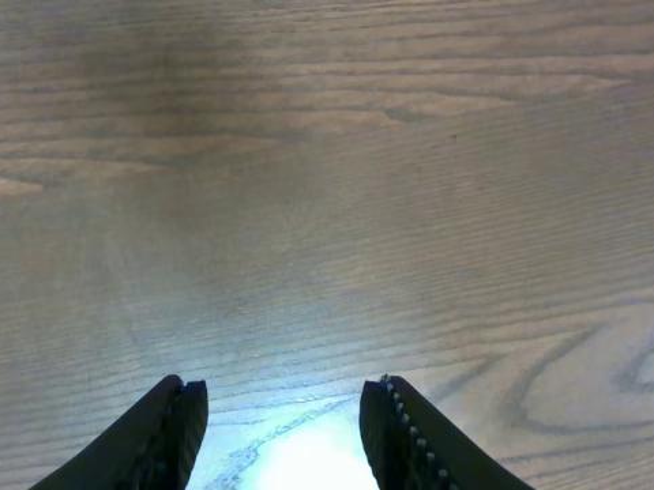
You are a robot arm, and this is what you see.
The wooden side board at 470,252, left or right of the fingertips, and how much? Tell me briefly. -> I'd say 135 millimetres to the right.
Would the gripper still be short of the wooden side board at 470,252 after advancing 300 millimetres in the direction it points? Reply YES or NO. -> NO
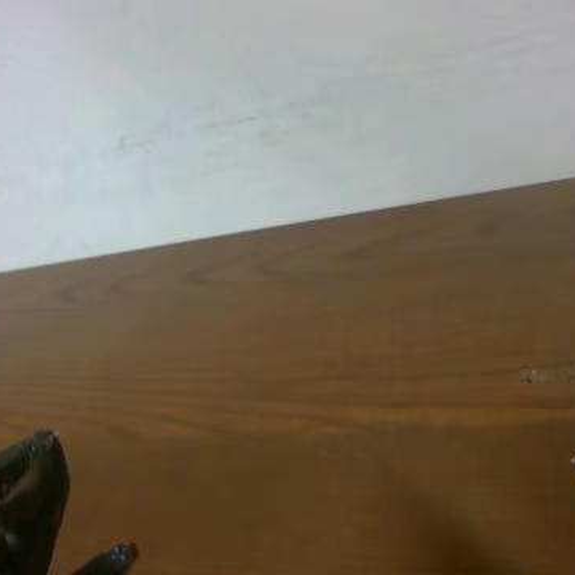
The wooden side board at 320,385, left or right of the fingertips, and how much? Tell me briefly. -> I'd say 6 millimetres to the right.
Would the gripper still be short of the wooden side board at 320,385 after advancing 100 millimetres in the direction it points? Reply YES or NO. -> YES
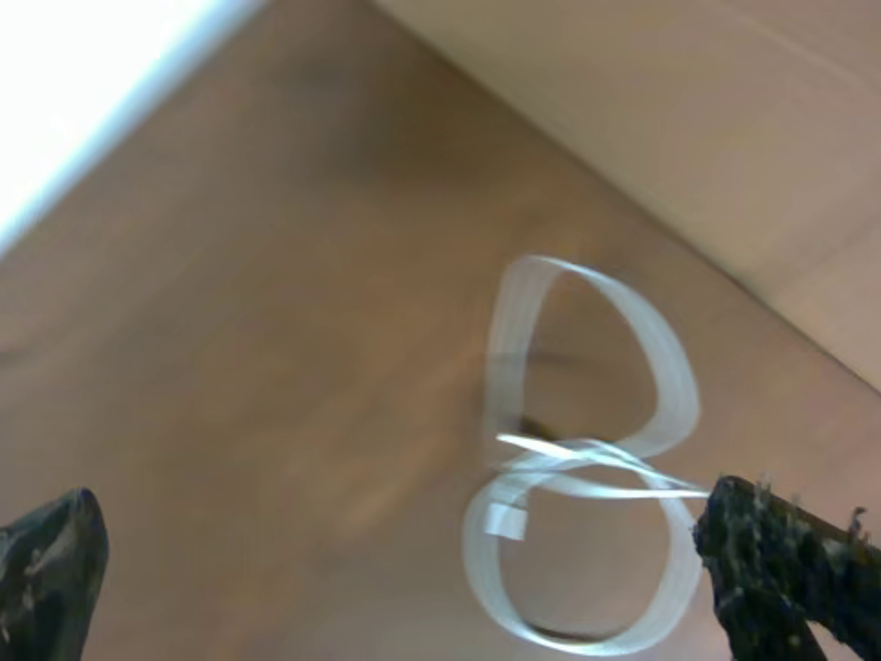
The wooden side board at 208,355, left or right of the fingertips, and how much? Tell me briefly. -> I'd say 124 millimetres to the left.
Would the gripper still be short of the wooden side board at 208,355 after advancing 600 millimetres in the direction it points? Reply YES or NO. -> NO
